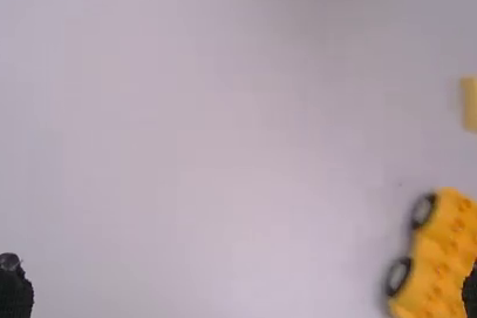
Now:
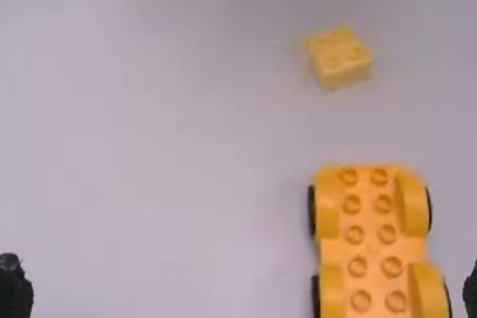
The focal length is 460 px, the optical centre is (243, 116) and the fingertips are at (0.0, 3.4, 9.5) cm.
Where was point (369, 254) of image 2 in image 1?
[453, 266]
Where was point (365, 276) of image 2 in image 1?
[443, 279]
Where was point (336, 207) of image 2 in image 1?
[446, 221]
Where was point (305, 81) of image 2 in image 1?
[453, 114]
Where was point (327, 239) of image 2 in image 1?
[428, 239]
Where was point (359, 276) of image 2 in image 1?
[440, 276]
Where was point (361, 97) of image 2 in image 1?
out of view
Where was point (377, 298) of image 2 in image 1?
[445, 298]
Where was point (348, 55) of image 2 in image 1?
out of view
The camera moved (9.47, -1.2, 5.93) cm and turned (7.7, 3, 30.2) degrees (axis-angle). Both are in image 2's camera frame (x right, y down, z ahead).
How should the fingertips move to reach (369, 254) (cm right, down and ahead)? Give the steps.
Match in image 1: (453, 266)
Lens distortion: small
With the camera's turn undone = (453, 266) rotated by (-7.7, -3, -30.2) degrees = (495, 206)
Shift in x = 495 − 369 = 126 px
Pixels from centre = 495 − 243 = 252 px
Depth = (focal length × move right − pixels from centre × move ahead) / shift = (460 × 9.47 − 252 × 5.93) / 126 = (4356.2 − 1494.36) / 126 = 2861.84 / 126 = 22.7 cm
Right of the camera = (x − centre x) × depth / focal length = (369 − 243) × 22.7 / 460 = 6.2 cm
Down from the camera = (y − centre y) × depth / focal length = (254 − 116) × 22.7 / 460 = 6.8 cm
From the fingertips = (right, down, depth) − fingertips = (6.2, 6.8, 22.7) − (0.0, 3.4, 9.5) = (6.2, 3.4, 13.2) cm
Between the fingers? no
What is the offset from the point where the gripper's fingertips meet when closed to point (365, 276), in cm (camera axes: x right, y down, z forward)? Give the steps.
Match in image 1: (443, 279)
Lens distortion: small
With the camera's turn undone = (443, 279) rotated by (-7.7, -3, -30.2) degrees = (494, 222)
Shift in x = 494 − 365 = 129 px
Pixels from centre = 494 − 243 = 251 px
Depth = (focal length × move right − pixels from centre × move ahead) / shift = (460 × 9.47 − 251 × 5.93) / 129 = (4356.2 − 1488.43) / 129 = 2867.77 / 129 = 22.2 cm
Right of the camera = (x − centre x) × depth / focal length = (365 − 243) × 22.2 / 460 = 5.9 cm
Down from the camera = (y − centre y) × depth / focal length = (276 − 116) × 22.2 / 460 = 7.7 cm
From the fingertips = (right, down, depth) − fingertips = (5.9, 7.7, 22.2) − (0.0, 3.4, 9.5) = (5.9, 4.3, 12.7) cm
Between the fingers? no
